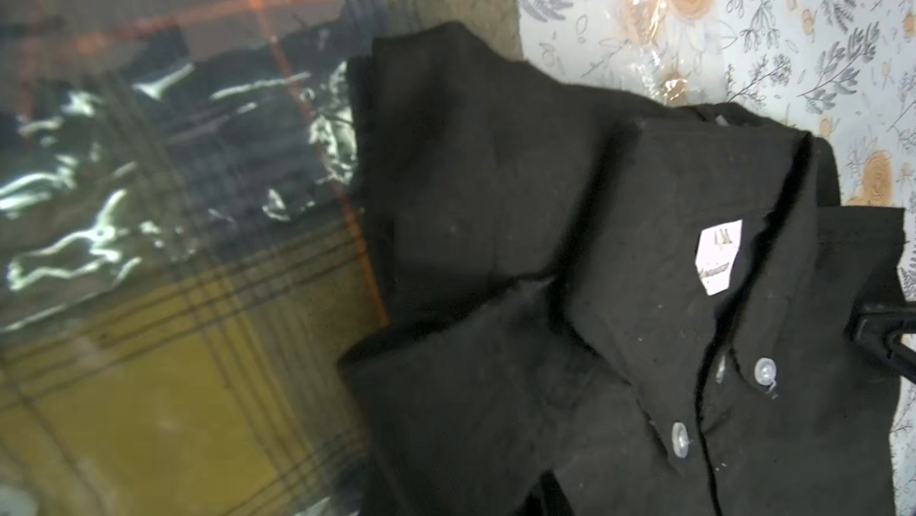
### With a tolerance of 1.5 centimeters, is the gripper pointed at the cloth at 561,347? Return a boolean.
False

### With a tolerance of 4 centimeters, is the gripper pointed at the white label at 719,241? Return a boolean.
False

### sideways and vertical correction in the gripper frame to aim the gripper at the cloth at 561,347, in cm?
To center the cloth at 561,347 on the tool axis, the gripper moves 1.9 centimeters to the right and 2.1 centimeters up.

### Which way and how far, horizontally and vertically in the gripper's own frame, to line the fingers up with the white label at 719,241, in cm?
The gripper should go 8.8 centimeters to the right and 2.8 centimeters up.

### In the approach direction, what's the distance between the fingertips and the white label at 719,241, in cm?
It's 7.6 centimeters.

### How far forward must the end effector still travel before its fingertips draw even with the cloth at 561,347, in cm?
That'd be 2.4 centimeters.

